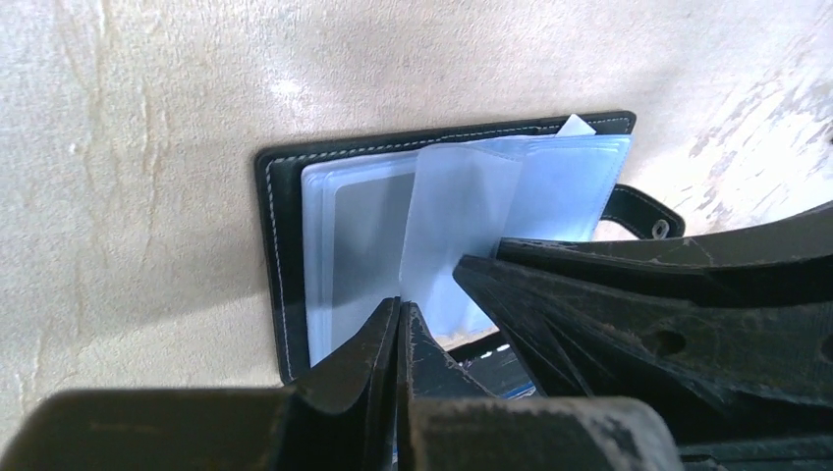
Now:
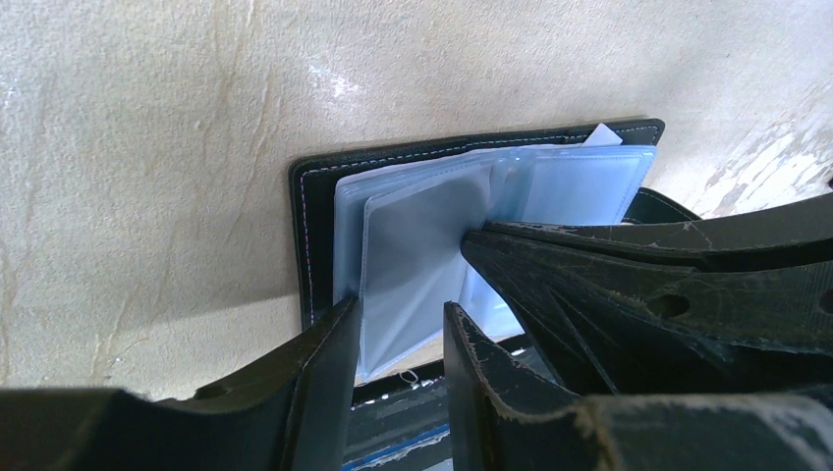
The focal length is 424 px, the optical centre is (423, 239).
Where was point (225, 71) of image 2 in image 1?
[90, 88]
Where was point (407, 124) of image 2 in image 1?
[320, 124]
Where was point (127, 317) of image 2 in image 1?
[47, 353]
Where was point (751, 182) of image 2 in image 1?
[741, 148]
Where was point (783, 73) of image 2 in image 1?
[758, 28]
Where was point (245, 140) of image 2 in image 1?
[134, 160]
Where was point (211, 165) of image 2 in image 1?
[102, 189]
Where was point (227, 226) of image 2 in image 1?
[138, 250]
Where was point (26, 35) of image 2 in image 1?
out of view
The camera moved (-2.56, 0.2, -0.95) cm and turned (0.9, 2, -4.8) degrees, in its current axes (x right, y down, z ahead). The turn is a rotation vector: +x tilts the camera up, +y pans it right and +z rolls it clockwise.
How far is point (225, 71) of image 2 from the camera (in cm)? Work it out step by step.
Match in image 1: (90, 88)
Lens distortion: small
Without the rotation = (90, 88) rotated by (-0.9, -2, 4.8) degrees = (82, 63)
Shift in x = 82 − 225 = -143 px
Pixels from centre = 82 − 423 = -341 px
Depth = (focal length × move right − pixels from centre × move ahead) ÷ shift = (424 × (-2.56) − (-341) × (-0.95)) ÷ (-143) = (-1085.44 − 323.95) ÷ (-143) = -1409.39 ÷ (-143) = 9.9 cm
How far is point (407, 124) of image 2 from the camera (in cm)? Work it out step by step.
Match in image 1: (320, 124)
Lens distortion: small
Without the rotation = (320, 124) rotated by (-0.9, -2, 4.8) degrees = (314, 121)
Shift in x = 314 − 407 = -93 px
Pixels from centre = 314 − 423 = -109 px
Depth = (focal length × move right − pixels from centre × move ahead) ÷ shift = (424 × (-2.56) − (-109) × (-0.95)) ÷ (-93) = (-1085.44 − 103.55) ÷ (-93) = -1188.99 ÷ (-93) = 12.8 cm
